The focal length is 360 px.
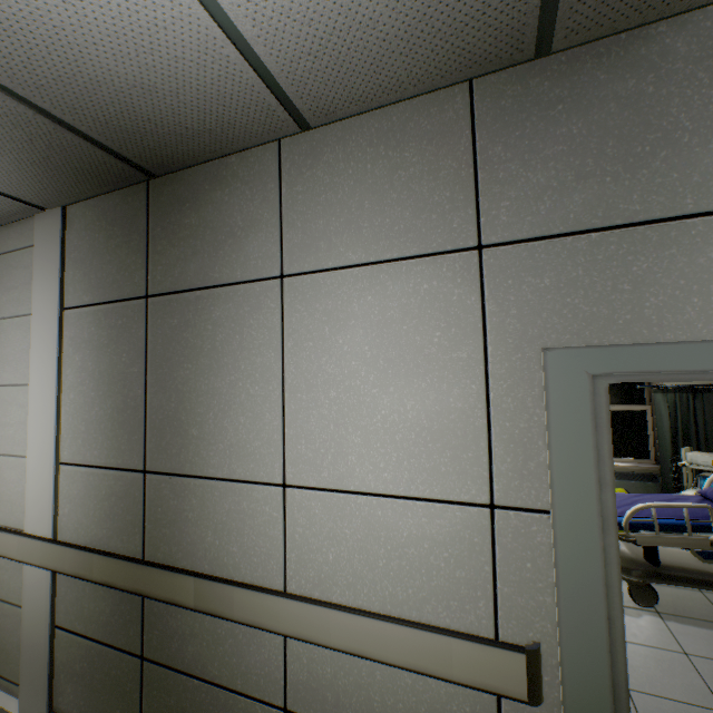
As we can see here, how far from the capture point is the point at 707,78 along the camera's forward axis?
117cm

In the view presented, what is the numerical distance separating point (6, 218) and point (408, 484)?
10.7 feet

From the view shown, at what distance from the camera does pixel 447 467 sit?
4.65 ft

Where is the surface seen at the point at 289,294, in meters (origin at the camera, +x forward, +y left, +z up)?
(1.73, 0.33, 0.30)

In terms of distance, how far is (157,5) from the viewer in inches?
44.3

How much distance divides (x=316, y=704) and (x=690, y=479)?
5.02 meters

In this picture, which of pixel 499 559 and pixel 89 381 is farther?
pixel 89 381

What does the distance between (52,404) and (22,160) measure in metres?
1.42

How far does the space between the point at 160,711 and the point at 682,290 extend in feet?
10.0

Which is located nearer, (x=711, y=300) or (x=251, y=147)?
(x=711, y=300)

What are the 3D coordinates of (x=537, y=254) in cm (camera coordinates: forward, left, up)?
(134, -68, 38)

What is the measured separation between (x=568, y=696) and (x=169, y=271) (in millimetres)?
2547

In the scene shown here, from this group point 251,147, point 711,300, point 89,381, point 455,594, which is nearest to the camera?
point 711,300

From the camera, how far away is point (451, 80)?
144 centimetres

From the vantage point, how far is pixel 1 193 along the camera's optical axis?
2219 mm

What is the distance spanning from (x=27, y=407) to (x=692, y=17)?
154 inches

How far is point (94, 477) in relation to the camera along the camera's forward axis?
7.11ft

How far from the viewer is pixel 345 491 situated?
1.57 meters

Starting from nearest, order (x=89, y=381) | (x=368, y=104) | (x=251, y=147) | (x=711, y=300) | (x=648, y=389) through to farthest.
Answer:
(x=711, y=300)
(x=368, y=104)
(x=251, y=147)
(x=89, y=381)
(x=648, y=389)

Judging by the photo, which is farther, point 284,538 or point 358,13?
point 284,538

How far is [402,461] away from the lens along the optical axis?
1.48m

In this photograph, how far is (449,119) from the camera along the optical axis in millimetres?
1482

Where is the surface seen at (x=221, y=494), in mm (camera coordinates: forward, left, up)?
(1815, 689, -701)
